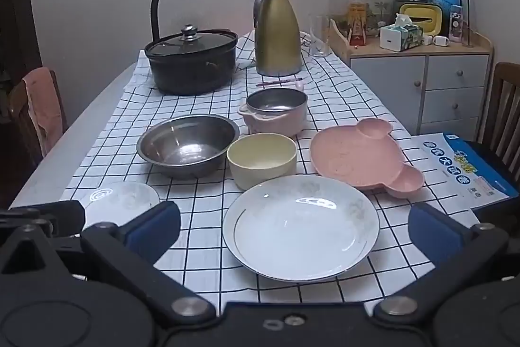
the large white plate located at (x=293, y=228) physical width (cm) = 19.7
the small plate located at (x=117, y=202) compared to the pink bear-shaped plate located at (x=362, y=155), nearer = small plate
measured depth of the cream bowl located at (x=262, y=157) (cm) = 59.0
